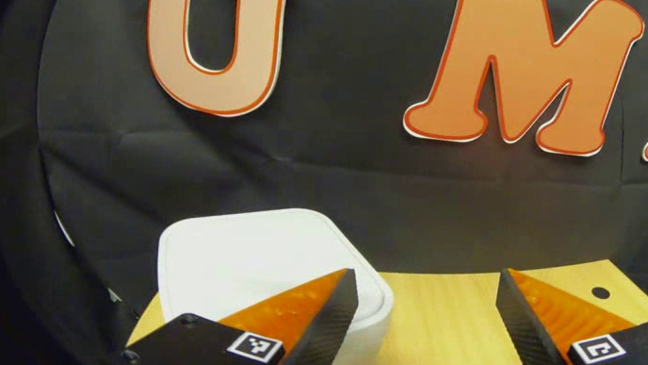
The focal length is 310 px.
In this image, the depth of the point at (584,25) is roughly 0.243 meters.
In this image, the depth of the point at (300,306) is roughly 0.121 meters.
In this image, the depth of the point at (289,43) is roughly 0.362 meters.
